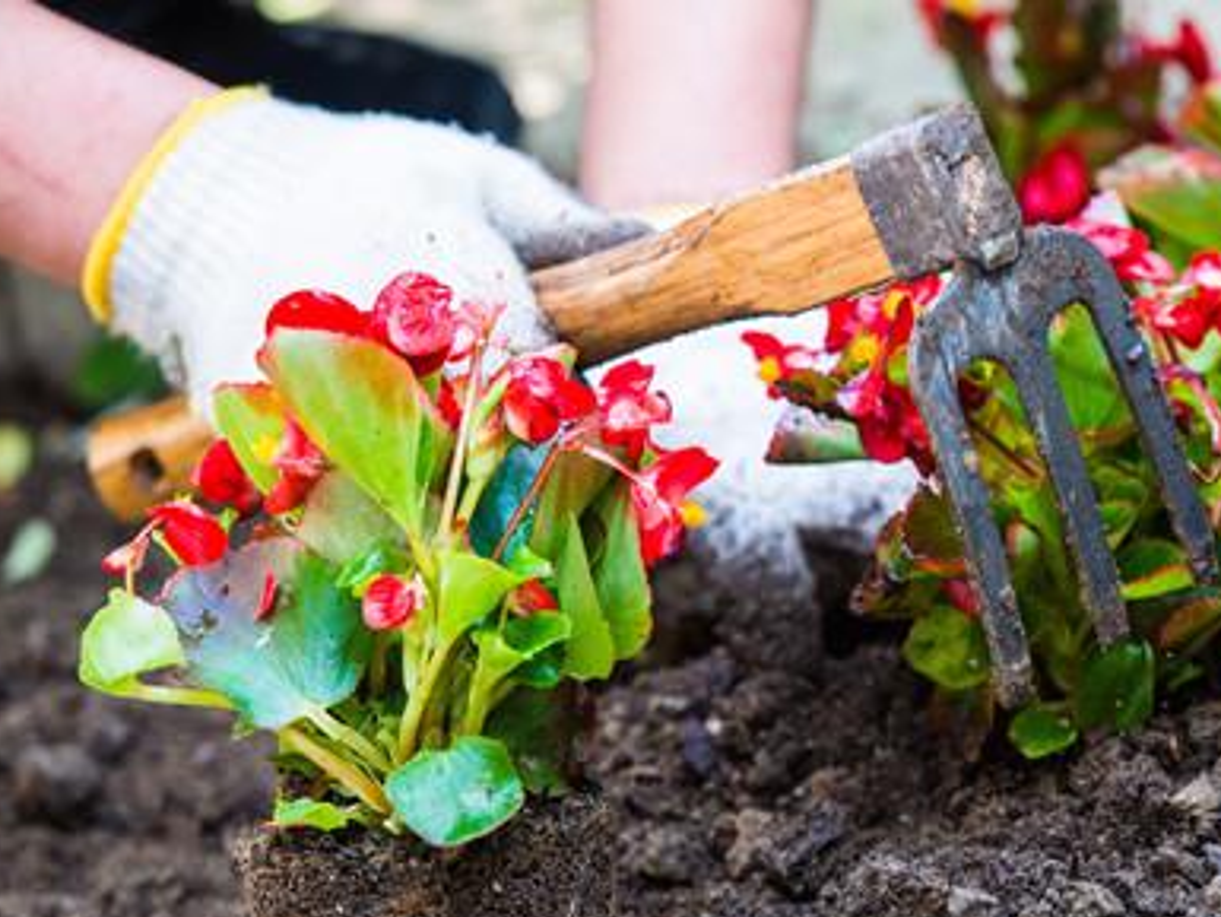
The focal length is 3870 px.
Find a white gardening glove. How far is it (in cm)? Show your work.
Position in the image: (318, 230)
Edge pixels: (90, 249), (635, 223)
Span in pixels = sqrt((635 - 90)^2 + (249 - 223)^2) = 546 px
Real span ≈ 15.4 cm
Distance = focal length * real span / span in pixels = 3870 * 15.4 / 546 = 109.2 cm
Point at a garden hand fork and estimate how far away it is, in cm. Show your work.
Position in the image: (842, 258)
Edge pixels: (109, 420), (1146, 353)
Span in pixels = sqrt((1146 - 109)^2 + (420 - 353)^2) = 1039 px
Real span ≈ 26.4 cm
Distance = focal length * real span / span in pixels = 3870 * 26.4 / 1039 = 98.3 cm
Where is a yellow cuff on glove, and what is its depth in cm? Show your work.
Position in the image: (137, 188)
Edge pixels: (80, 296), (223, 90)
Span in pixels = sqrt((223 - 80)^2 + (296 - 90)^2) = 251 px
Real span ≈ 7.3 cm
Distance = focal length * real span / span in pixels = 3870 * 7.3 / 251 = 112.6 cm
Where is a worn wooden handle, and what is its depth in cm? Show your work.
Position in the image: (597, 306)
Edge pixels: (90, 471), (870, 217)
Span in pixels = sqrt((870 - 90)^2 + (471 - 217)^2) = 820 px
Real span ≈ 21.6 cm
Distance = focal length * real span / span in pixels = 3870 * 21.6 / 820 = 101.9 cm
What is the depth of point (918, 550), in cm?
102.0
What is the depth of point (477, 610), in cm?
93.5
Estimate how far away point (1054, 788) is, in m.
1.06
